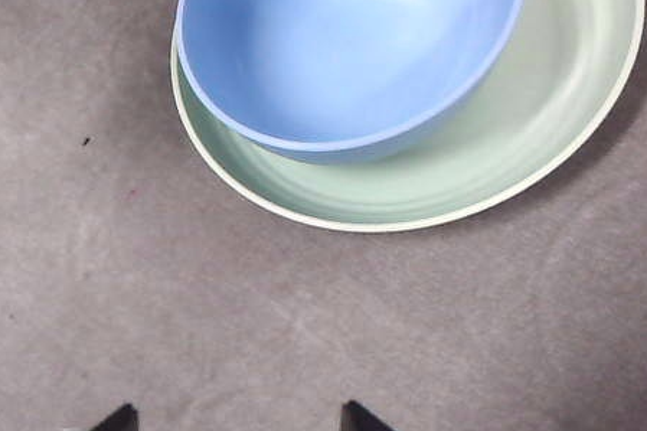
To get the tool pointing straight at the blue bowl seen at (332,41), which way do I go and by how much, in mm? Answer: 45 millimetres right and 61 millimetres up.
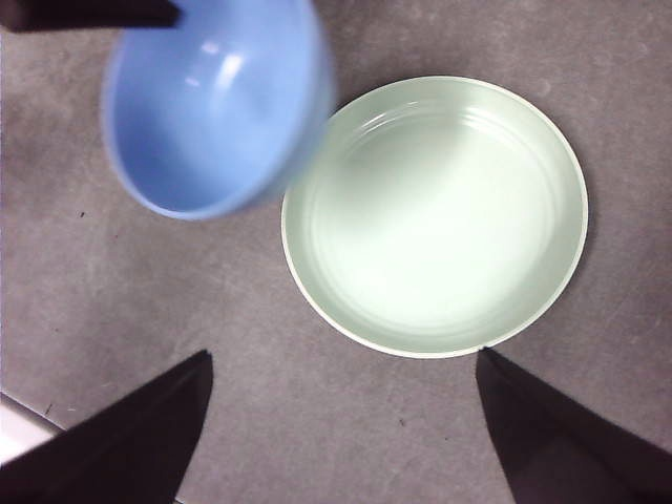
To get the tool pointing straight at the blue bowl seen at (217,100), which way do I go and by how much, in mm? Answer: 80 millimetres left and 52 millimetres up.
